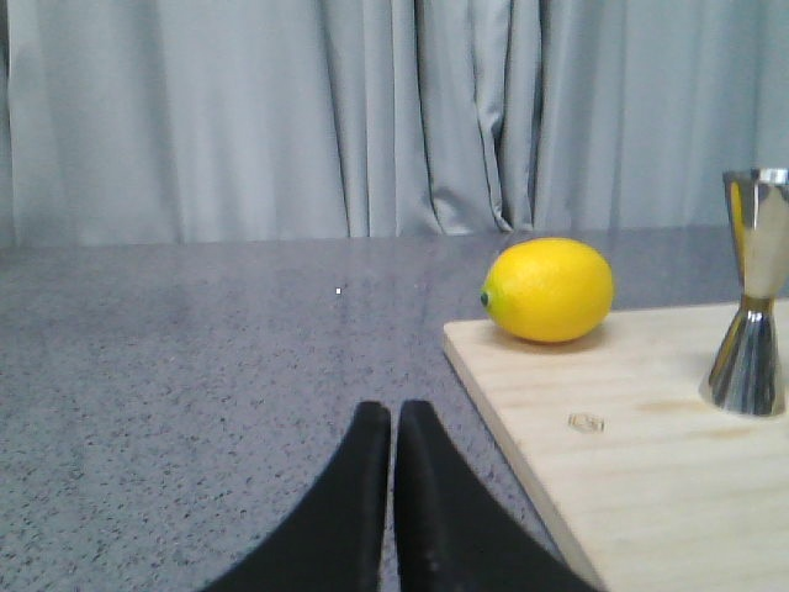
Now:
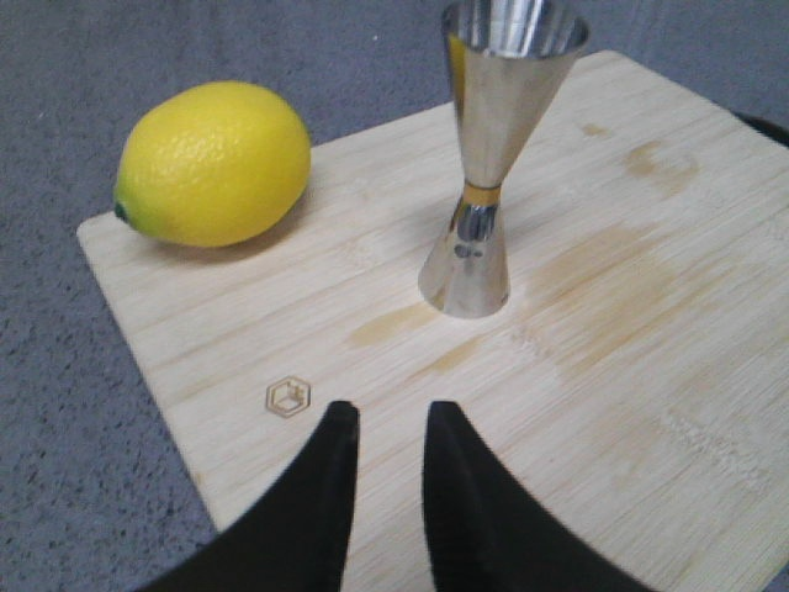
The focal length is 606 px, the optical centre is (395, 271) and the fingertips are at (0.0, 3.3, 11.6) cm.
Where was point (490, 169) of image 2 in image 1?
[763, 278]
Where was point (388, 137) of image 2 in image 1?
[673, 315]
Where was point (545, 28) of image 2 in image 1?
out of view
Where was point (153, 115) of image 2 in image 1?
[512, 249]
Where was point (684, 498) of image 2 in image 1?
out of view
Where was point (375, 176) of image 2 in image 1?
[661, 332]
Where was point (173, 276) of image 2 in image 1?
[505, 354]
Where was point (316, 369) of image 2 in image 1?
[609, 415]
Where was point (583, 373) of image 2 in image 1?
out of view
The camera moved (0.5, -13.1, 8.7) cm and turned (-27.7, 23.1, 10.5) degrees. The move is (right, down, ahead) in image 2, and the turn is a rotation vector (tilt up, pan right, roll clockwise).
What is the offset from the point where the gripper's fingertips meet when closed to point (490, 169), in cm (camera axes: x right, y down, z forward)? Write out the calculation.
In image 1: (763, 278)
Lens distortion: small
With the camera's turn undone = (763, 278) rotated by (27.7, -23.1, -10.5) degrees = (474, -66)
Shift in y = -66 - 169 = -235 px
Pixels from centre = -66 - 271 = -337 px
Depth = (focal length * move down - pixels from centre * move ahead) / shift = (606 * (-13.1) - (-337) * 8.7) / (-235) = (-7938.6 - (-2931.9)) / (-235) = -5006.7 / (-235) = 21.3 cm
Right of the camera = (x - centre x) * depth / focal length = (490 - 395) * 21.3 / 606 = 3.3 cm
Down from the camera = (y - centre y) * depth / focal length = (169 - 271) * 21.3 / 606 = -3.6 cm
Offset = (right, down, depth) - fingertips = (3.3, -3.6, 21.3) - (0.0, 3.3, 11.6) = (3.3, -6.9, 9.7) cm
Between the fingers? no
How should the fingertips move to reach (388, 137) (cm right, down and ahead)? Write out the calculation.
In image 1: (673, 315)
Lens distortion: small
With the camera's turn undone = (673, 315) rotated by (27.7, -23.1, -10.5) degrees = (397, -16)
Shift in y = -16 - 137 = -153 px
Pixels from centre = -16 - 271 = -287 px
Depth = (focal length * move down - pixels from centre * move ahead) / shift = (606 * (-13.1) - (-287) * 8.7) / (-153) = (-7938.6 - (-2496.9)) / (-153) = -5441.7 / (-153) = 35.6 cm
Right of the camera = (x - centre x) * depth / focal length = (388 - 395) * 35.6 / 606 = -0.4 cm
Down from the camera = (y - centre y) * depth / focal length = (137 - 271) * 35.6 / 606 = -7.9 cm
Offset = (right, down, depth) - fingertips = (-0.4, -7.9, 35.6) - (0.0, 3.3, 11.6) = (-0.4, -11.2, 24.0) cm
Between the fingers? no
